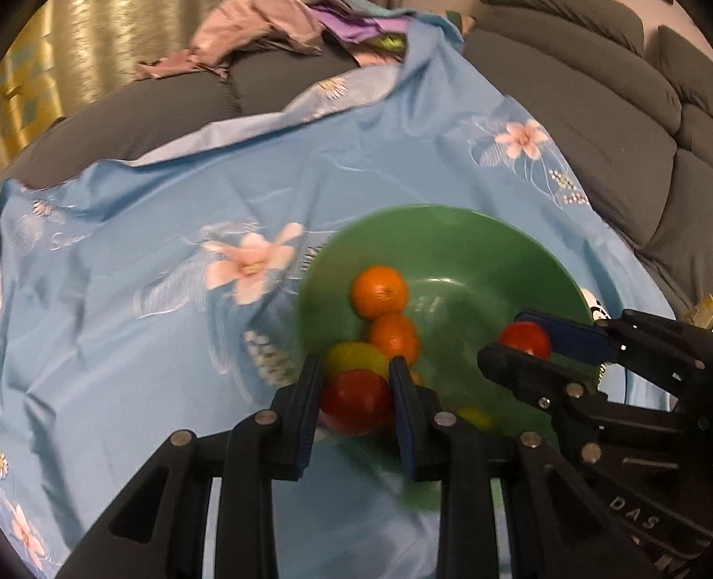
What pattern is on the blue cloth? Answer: Pink and white flowers
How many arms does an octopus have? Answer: An octopus has eight arms.
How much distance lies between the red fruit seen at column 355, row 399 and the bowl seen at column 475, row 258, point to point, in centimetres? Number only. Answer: 18.5
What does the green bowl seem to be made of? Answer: It seems to be made of plastic.
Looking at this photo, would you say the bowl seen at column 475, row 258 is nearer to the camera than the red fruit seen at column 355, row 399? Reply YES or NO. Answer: NO
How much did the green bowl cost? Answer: Can't tell from the photo.
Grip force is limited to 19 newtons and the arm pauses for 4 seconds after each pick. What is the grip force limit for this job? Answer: 19 newtons
